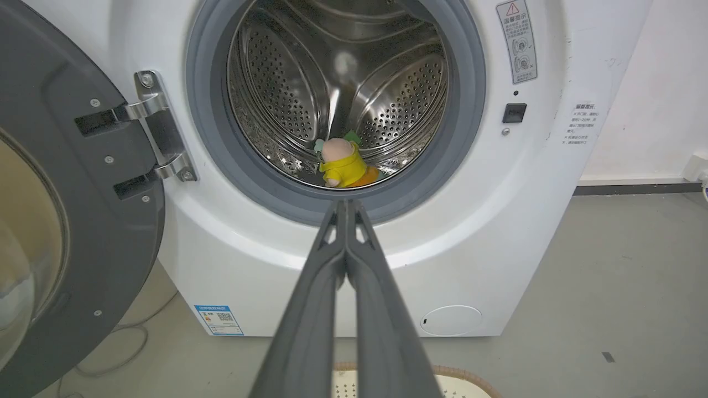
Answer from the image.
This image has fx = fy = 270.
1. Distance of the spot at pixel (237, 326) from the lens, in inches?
The spot at pixel (237, 326) sits about 21.6 inches away.
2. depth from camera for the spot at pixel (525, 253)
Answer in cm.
Its depth is about 40.1 centimetres.
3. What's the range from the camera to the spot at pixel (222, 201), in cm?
The spot at pixel (222, 201) sits about 39.2 centimetres away.
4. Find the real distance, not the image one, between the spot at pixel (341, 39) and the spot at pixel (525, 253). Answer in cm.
About 55.9 centimetres, straight-line.
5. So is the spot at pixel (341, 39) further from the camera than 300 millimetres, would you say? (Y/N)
Y
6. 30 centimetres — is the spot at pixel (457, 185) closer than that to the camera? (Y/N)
N
